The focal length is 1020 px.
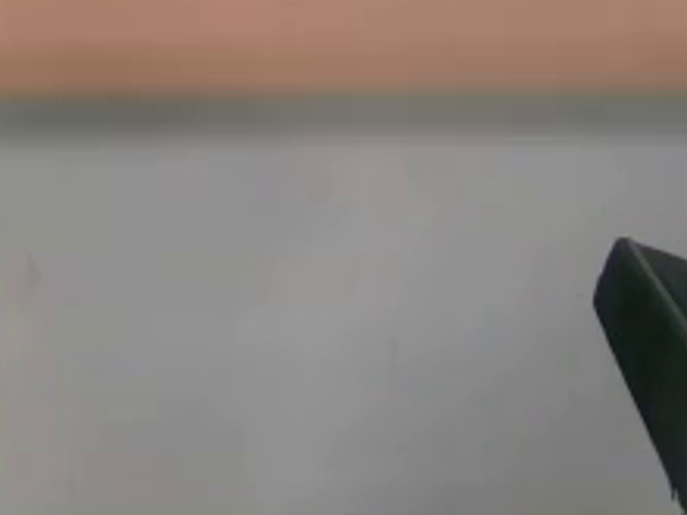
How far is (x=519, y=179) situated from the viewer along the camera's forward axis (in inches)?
15.40

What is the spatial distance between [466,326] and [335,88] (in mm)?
137

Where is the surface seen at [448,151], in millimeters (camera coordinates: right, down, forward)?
(35, -37, 377)

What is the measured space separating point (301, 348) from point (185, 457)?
84 millimetres

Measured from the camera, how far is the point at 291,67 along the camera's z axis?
336mm

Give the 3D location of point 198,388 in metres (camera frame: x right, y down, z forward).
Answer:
(-0.063, 0.057, 0.436)

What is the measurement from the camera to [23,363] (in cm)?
41.0

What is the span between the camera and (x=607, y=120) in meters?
0.380

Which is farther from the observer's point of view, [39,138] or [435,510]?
[435,510]

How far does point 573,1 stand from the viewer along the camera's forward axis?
1.253ft

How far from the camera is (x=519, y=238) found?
0.410 meters

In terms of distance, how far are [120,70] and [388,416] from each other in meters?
0.215

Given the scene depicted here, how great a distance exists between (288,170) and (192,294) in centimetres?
6.8

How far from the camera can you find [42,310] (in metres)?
0.393

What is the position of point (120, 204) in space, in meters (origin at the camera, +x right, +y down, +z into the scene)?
(-0.081, -0.020, 0.367)

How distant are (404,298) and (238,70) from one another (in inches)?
5.14

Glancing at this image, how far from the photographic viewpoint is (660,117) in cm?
38.3

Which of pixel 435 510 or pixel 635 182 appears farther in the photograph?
pixel 435 510

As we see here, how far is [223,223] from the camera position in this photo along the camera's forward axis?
380 mm

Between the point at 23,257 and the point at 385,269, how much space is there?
141mm

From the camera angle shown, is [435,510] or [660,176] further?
[435,510]
